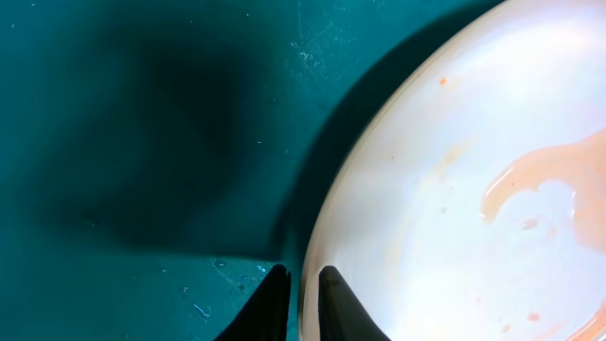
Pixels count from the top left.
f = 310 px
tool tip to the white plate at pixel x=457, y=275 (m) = 0.063
